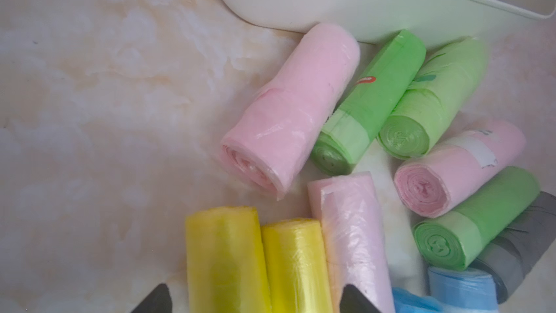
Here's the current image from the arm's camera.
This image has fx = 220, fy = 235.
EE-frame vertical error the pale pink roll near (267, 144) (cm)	up by 3.9
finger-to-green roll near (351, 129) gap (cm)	13.2
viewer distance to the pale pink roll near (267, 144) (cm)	13.9
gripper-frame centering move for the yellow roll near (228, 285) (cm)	left by 1.5, then down by 2.2
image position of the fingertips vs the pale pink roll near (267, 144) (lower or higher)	lower
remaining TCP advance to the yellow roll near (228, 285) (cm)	2.1
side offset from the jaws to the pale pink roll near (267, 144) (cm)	right by 0.8
